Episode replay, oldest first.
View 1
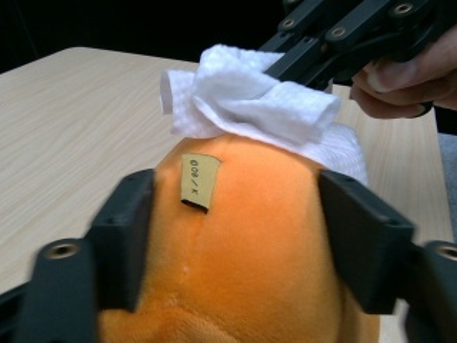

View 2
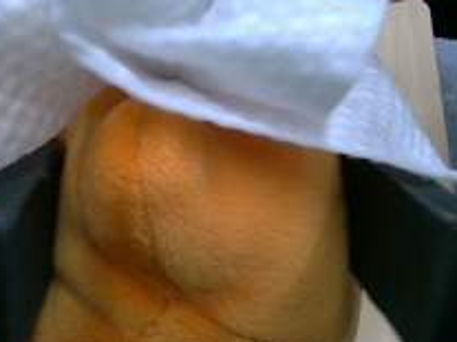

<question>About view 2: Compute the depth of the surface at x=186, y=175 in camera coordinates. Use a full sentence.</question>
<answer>The surface at x=186, y=175 has a depth from the camera of 73 mm.</answer>
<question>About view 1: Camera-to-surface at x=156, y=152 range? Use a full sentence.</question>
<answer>The distance between the camera and the surface at x=156, y=152 comes out to 301 mm.</answer>
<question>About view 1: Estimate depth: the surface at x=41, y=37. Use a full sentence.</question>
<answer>The camera sees the surface at x=41, y=37 at a depth of 1281 mm.</answer>
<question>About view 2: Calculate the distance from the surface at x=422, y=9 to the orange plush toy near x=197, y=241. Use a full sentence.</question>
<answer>A string stretched from the surface at x=422, y=9 to the orange plush toy near x=197, y=241 would measure 379 mm.</answer>
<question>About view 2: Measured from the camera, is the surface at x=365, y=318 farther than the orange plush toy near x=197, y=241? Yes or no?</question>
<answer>Yes.</answer>
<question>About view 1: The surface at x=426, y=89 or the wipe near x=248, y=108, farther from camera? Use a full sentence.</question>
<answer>Comparing how far the surface at x=426, y=89 and the wipe near x=248, y=108 are from the camera, the farther is the surface at x=426, y=89.</answer>
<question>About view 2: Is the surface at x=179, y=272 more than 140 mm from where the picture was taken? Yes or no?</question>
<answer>No.</answer>
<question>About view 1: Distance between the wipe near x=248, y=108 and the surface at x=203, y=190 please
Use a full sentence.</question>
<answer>The real-world distance between the wipe near x=248, y=108 and the surface at x=203, y=190 is approximately 39 mm.</answer>
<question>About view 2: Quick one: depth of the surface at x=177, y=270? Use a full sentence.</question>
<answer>The distance from the camera to the surface at x=177, y=270 is 71 mm.</answer>
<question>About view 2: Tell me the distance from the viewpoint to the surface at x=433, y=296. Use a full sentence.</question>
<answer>The surface at x=433, y=296 is at a depth of 68 mm.</answer>
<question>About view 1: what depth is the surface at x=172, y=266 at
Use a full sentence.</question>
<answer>The surface at x=172, y=266 appears at a camera distance of 74 mm.</answer>
